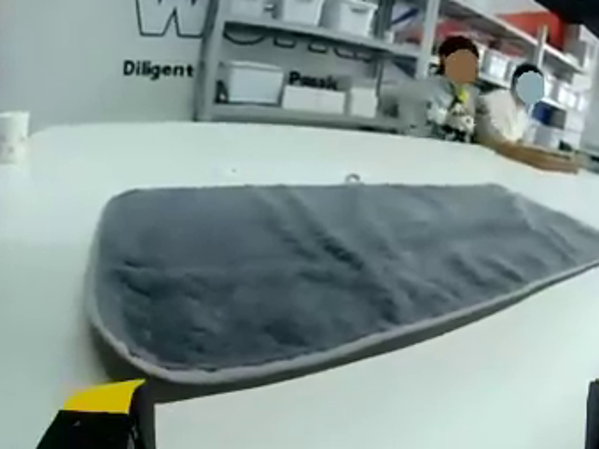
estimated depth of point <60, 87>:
211.6 centimeters
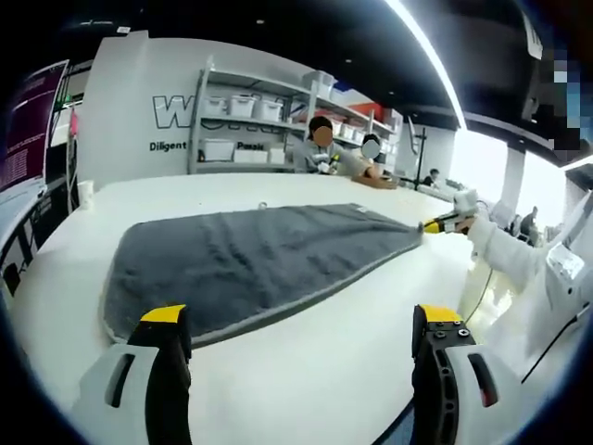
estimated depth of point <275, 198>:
64.3 centimeters
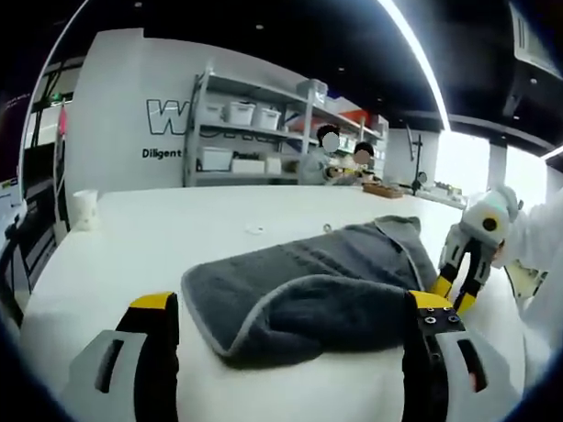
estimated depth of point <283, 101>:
257.3 centimeters
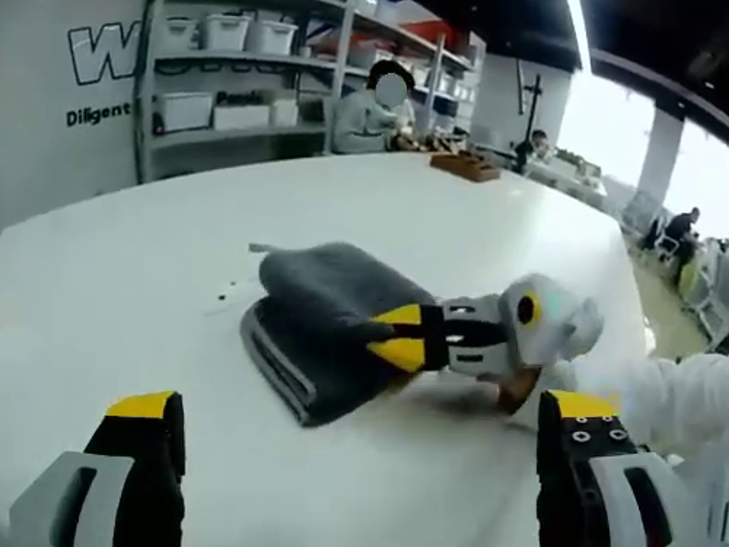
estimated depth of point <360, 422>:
26.6 centimeters
